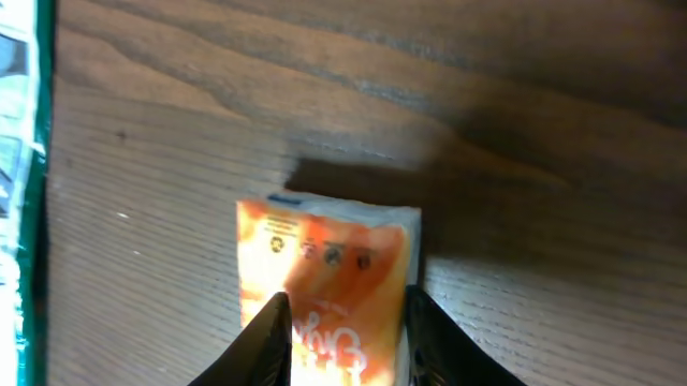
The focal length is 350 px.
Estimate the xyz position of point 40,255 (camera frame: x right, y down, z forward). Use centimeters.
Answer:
(-15.7, 3.4, 18.1)

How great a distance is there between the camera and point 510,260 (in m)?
0.103

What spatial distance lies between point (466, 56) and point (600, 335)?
88 millimetres

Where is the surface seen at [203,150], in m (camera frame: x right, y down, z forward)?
(-0.053, -0.016, 0.134)

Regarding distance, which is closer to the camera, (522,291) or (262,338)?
(262,338)

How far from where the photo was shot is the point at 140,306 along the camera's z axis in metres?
0.162

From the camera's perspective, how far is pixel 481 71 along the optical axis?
9.7cm

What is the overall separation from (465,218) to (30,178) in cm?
19.3

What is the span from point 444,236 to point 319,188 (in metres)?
0.044

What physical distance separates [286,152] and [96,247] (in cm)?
11.4

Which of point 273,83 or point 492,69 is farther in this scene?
point 273,83

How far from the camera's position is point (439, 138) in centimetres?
10.4

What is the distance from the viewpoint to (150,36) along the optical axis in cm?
13.3

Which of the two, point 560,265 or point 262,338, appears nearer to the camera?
point 262,338

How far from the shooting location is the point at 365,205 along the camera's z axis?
0.359 ft

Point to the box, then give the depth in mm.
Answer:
[326, 257], 87 mm

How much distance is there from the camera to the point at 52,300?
18.5 centimetres

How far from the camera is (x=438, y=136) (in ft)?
0.341
